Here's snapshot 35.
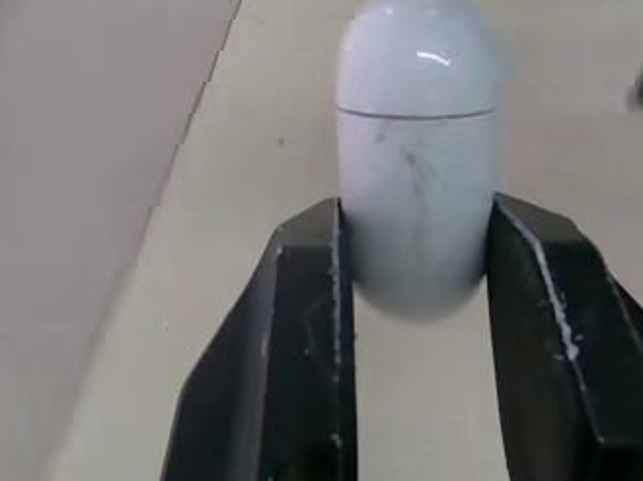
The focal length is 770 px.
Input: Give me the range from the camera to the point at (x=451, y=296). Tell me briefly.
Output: It's roughly 0.092 metres from the lens.
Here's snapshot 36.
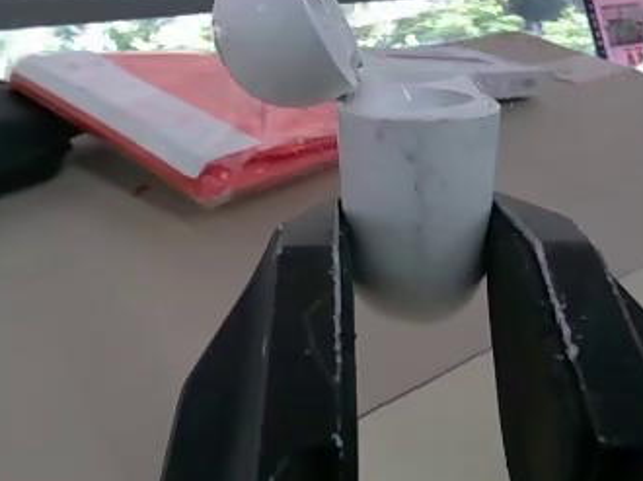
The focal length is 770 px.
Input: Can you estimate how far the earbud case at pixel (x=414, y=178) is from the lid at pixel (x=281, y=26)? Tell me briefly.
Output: It comes to 0.024 metres.
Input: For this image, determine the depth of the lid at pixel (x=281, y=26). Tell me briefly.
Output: That's 0.091 metres.
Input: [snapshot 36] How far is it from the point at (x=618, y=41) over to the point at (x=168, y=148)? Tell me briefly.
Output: ~0.773 metres
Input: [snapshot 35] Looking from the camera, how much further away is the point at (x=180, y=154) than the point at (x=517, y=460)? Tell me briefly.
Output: The gap is 0.217 metres.
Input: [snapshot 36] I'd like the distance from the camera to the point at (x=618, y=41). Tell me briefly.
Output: Approximately 0.976 metres.
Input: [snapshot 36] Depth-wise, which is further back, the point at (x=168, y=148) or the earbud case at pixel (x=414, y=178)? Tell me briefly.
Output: The point at (x=168, y=148) is further.
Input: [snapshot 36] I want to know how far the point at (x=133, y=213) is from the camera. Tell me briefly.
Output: About 0.412 metres.
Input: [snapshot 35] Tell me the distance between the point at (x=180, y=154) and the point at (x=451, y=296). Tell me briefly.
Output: roughly 0.218 metres
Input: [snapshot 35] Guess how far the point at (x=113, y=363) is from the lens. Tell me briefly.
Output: Close to 0.241 metres.
